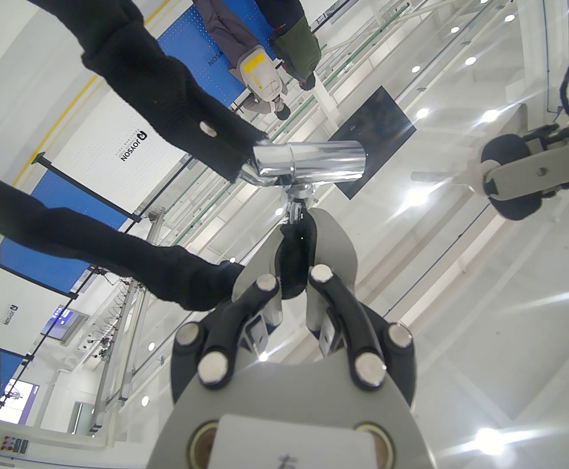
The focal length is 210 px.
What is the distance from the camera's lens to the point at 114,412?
391.7 centimetres

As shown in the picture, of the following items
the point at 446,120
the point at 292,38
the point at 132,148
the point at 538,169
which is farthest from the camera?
the point at 446,120

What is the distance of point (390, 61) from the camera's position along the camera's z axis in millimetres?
4315

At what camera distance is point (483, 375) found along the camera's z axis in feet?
8.142

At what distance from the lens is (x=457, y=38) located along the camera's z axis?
3931 millimetres

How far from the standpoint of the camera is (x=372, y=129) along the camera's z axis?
3210mm

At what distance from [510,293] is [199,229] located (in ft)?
19.597

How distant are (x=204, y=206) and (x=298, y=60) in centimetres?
423.6

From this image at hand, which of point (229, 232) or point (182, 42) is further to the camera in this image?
point (229, 232)

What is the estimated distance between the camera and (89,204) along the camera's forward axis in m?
2.398

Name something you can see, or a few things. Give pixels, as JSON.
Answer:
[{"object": "chrome cylinder", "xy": [311, 164]}, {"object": "black sleeved cable", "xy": [168, 101]}]

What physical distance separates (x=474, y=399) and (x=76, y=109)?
5.643m

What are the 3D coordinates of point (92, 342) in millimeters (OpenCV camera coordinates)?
(-5348, 3194, 4939)

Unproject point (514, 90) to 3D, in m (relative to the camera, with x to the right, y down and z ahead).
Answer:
(3.672, -2.203, 3.461)

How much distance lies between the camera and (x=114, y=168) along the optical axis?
2.391 metres

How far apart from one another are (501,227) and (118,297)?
8.313 meters

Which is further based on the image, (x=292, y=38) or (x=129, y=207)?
(x=129, y=207)

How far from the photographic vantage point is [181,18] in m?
2.035
